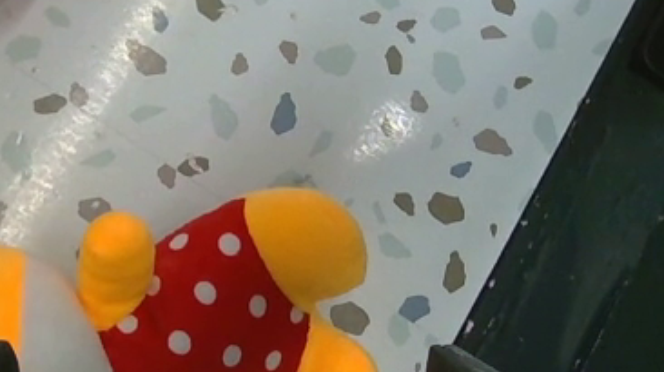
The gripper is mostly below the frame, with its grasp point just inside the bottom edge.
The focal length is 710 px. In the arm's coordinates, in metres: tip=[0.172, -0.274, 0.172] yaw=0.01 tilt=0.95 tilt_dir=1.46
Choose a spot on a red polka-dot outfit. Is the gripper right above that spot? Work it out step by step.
Red polka-dot outfit: pixel (207, 352)
Spot straight below the gripper: (185, 339)
Gap right in the image ~ 0.007 m
Gap up in the image ~ -0.004 m
Image right, in the arm's axes = (cos(yaw), sin(yaw)) = (cos(0.01), sin(0.01)) = (1.000, 0.010)
Image up, in the arm's axes = (-sin(yaw), cos(yaw)) = (-0.010, 1.000)
Move = gap right * image right + gap up * image up = 0.007 * (1.000, 0.010) + (-0.004) * (-0.010, 1.000) = (0.007, -0.004) m
Target = tip + move = (0.172, -0.274) + (0.007, -0.004) = (0.179, -0.278) m
Distance to move = sqrt(0.007**2 + (-0.004)**2) = 0.008 m
Lined up (within 0.02 m)? 0.008 < 0.02, so yes
